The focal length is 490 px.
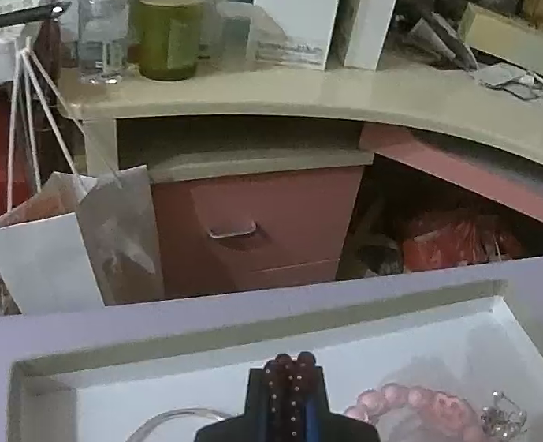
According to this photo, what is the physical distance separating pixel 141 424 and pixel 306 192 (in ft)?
1.612

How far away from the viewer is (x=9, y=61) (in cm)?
39.0

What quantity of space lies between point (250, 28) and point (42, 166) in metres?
0.304

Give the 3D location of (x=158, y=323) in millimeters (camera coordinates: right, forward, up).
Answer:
(-64, 262, -56)

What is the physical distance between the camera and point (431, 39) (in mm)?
734

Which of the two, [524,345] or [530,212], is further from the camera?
[530,212]

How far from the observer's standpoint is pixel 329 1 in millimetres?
570

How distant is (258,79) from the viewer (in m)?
0.576

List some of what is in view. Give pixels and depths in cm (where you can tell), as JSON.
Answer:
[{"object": "cluttered beige desk", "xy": [367, 98], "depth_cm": 58.5}, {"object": "white paper bag", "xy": [68, 248], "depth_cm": 46.0}, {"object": "pink bead bracelet", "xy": [414, 421]}, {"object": "dark red bead bracelet", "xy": [286, 429]}]

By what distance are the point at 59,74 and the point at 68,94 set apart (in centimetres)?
5.6

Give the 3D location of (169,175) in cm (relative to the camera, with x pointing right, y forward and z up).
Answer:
(-12.2, 57.0, 5.5)

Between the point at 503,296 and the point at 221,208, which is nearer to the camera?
the point at 503,296

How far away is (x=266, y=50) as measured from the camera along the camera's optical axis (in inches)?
23.91

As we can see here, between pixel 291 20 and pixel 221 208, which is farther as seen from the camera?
pixel 221 208

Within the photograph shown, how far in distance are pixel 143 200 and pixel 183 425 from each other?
14.38 inches

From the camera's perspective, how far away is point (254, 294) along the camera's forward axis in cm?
28.7

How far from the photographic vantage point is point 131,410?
21.6cm

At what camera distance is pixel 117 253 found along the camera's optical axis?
1.802 ft
